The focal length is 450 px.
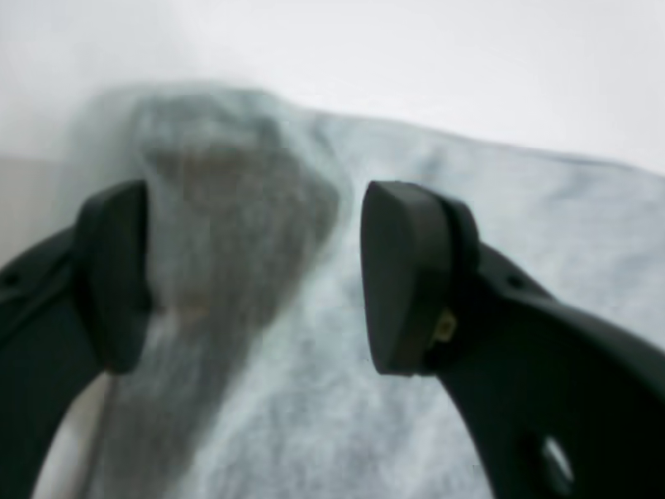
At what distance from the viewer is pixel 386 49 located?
135 millimetres

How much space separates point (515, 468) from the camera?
7.8 centimetres

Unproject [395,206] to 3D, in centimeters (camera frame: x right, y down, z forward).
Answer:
(1.2, -0.9, 9.1)

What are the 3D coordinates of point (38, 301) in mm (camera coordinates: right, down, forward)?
(-48, 8, 67)

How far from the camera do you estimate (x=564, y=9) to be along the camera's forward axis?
16.2 centimetres

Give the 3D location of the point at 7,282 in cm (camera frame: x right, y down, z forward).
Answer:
(-5.5, 0.6, 6.9)

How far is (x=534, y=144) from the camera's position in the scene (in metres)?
0.155

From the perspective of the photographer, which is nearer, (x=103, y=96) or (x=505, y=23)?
(x=103, y=96)

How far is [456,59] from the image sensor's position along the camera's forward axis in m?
0.145

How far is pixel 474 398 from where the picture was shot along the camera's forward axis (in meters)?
0.086

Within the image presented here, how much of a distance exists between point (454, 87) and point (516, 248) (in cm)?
5.6

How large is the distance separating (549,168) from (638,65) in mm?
55

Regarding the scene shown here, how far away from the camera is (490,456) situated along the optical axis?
0.275ft

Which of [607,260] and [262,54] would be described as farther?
[607,260]

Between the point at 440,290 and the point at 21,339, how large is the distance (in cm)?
7.0

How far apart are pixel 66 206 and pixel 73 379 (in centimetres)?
4.3

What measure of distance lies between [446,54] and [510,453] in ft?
0.374

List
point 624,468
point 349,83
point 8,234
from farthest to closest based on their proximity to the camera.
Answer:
point 349,83
point 8,234
point 624,468

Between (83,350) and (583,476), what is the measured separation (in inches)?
3.28

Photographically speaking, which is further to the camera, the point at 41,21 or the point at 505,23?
the point at 505,23

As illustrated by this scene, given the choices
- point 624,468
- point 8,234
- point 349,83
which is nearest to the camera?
point 624,468

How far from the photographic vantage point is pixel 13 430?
0.064 metres

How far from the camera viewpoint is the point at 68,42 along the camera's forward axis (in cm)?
10.2
